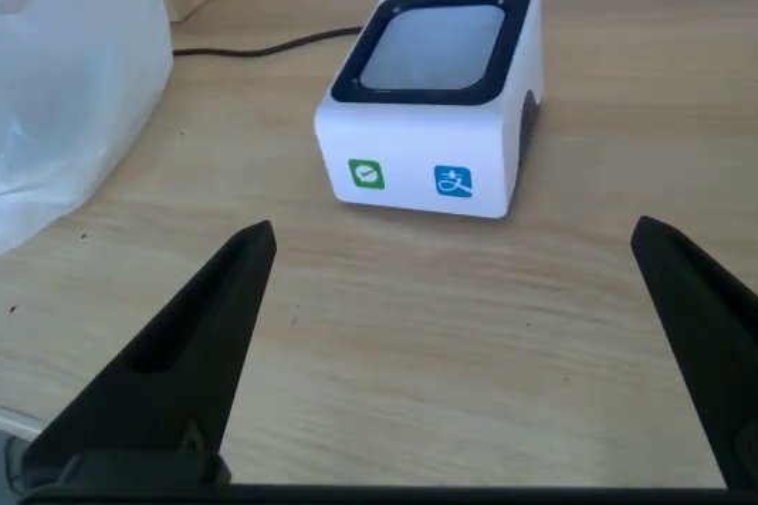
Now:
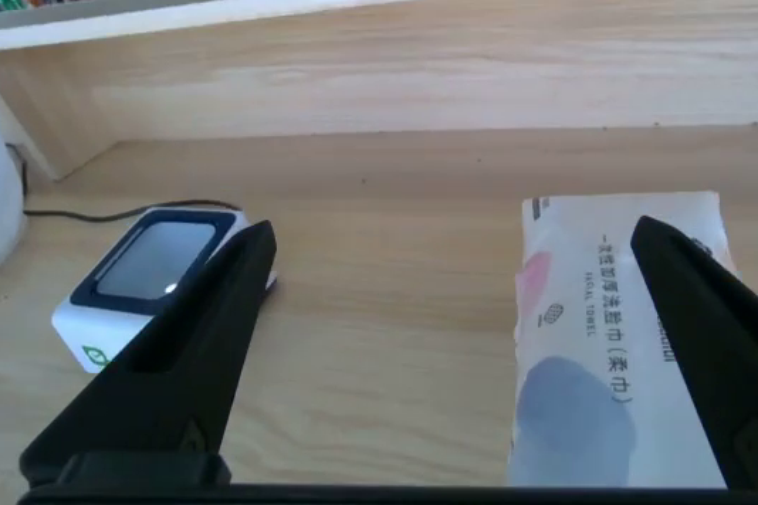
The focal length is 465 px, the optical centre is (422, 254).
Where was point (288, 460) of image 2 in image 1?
hidden
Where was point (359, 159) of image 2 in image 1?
out of view
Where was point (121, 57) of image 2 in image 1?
out of view
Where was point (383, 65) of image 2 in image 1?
out of view
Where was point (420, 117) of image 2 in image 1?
out of view
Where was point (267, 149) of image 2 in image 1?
out of view
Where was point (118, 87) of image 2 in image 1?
out of view
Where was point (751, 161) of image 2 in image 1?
out of view
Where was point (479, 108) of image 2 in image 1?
out of view
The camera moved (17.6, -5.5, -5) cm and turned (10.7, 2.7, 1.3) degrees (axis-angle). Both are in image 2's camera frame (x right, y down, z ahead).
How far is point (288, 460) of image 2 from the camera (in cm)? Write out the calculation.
Match in image 1: hidden, so can't triangulate
Estimated depth ≈ 24.4 cm
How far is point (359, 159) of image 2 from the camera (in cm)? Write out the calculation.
Match in image 1: out of view, so can't triangulate
Estimated depth ≈ 52.2 cm
